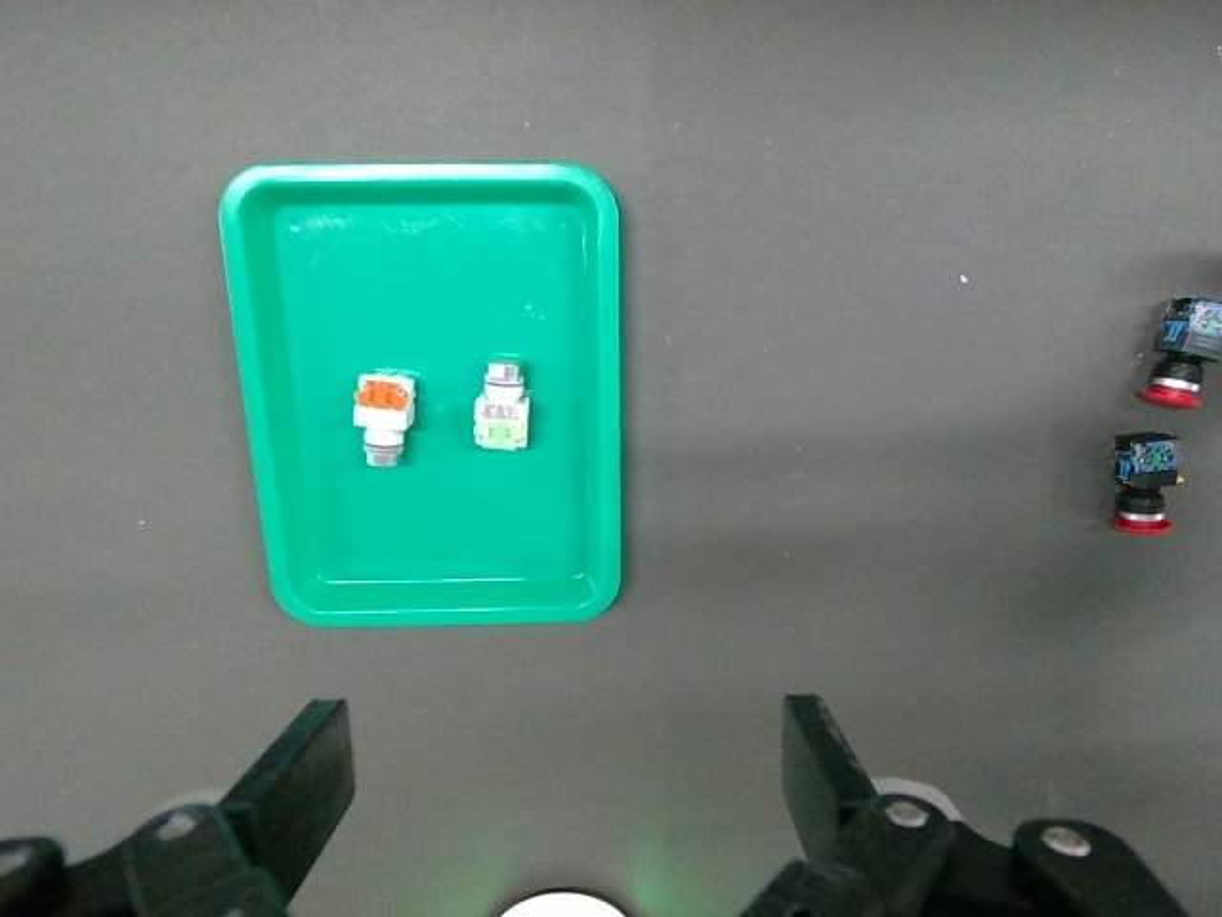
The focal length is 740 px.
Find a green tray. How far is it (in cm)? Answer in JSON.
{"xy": [426, 272], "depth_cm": 52.4}
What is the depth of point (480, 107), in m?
0.498
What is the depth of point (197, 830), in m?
0.105
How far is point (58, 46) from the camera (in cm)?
47.8
